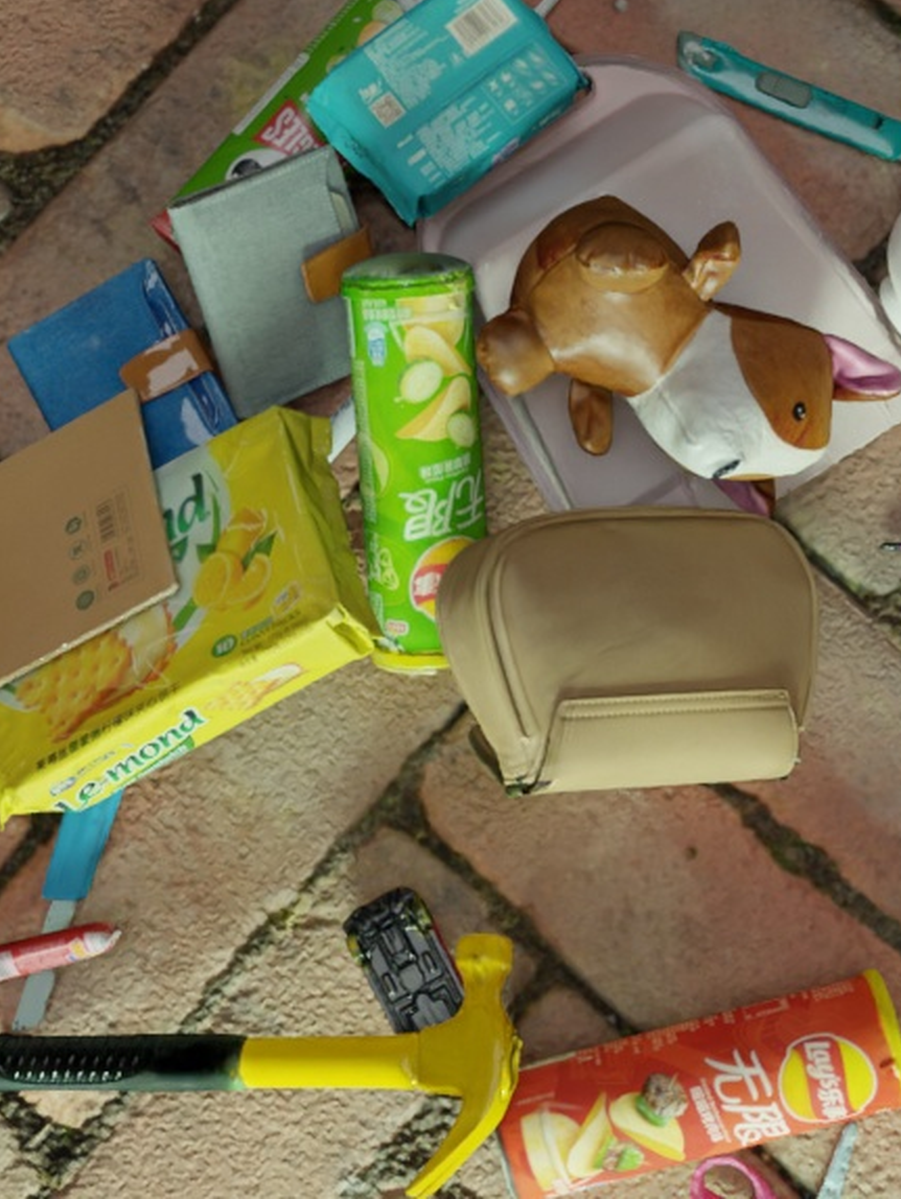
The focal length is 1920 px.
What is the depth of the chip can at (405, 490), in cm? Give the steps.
Edge pixels: (405, 252), (427, 674)
Actual size parallel to the image plane ≈ 22.7 cm
Apparent size = √((427 − 405)² + (674 − 252)²) = 423 px
Distance = focal length × actual size ÷ apparent size = 1920 × 22.7 ÷ 423 = 103.0 cm
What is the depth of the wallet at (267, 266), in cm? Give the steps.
Edge pixels: (244, 176), (316, 393)
Actual size parallel to the image plane ≈ 12.7 cm
Apparent size = √((316 − 244)² + (393 − 176)²) = 229 px
Distance = focal length × actual size ÷ apparent size = 1920 × 12.7 ÷ 229 = 106.5 cm
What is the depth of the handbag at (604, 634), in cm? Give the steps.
Edge pixels: (437, 624), (819, 624)
Actual size parallel to the image plane ≈ 20.0 cm
Apparent size = 819 − 437 = 382 px
Distance = focal length × actual size ÷ apparent size = 1920 × 20.0 ÷ 382 = 100.5 cm
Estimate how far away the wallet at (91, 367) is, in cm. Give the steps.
Edge pixels: (76, 299), (168, 464)
Actual size parallel to the image plane ≈ 11.0 cm
Apparent size = √((168 − 76)² + (464 − 299)²) = 189 px
Distance = focal length × actual size ÷ apparent size = 1920 × 11.0 ÷ 189 = 111.7 cm
